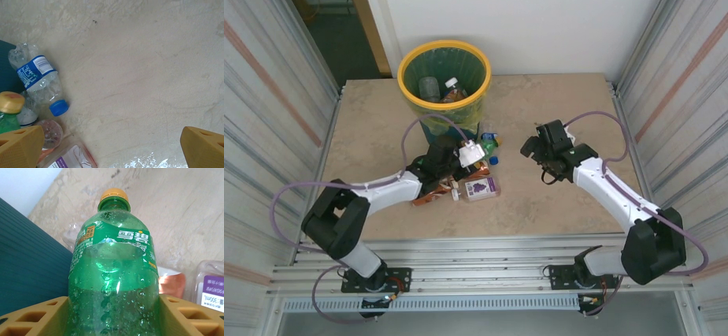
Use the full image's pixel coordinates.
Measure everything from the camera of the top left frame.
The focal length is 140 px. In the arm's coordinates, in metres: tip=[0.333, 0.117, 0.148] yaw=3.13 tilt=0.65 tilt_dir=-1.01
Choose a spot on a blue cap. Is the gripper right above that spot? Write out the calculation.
Blue cap: pixel (59, 107)
Spot straight below the gripper: (144, 109)
Error right in the image ≈ -0.147 m
Error up in the image ≈ -0.001 m
Image right, in the arm's axes = (cos(yaw), sin(yaw)) = (cos(3.13), sin(3.13)) = (-1.000, 0.012)
Image up, in the arm's axes = (-sin(yaw), cos(yaw)) = (-0.012, -1.000)
Move = error right × image right + error up × image up = -0.147 × (-1.000, 0.012) + (-0.001) × (-0.012, -1.000) = (0.147, -0.001) m
Goal = tip + move = (0.333, 0.117) + (0.147, -0.001) = (0.480, 0.116) m
Distance to move = √(0.147² + (-0.001)²) = 0.147 m
Lined up (within 0.02 m)? 0.147 ≥ 0.02, so no
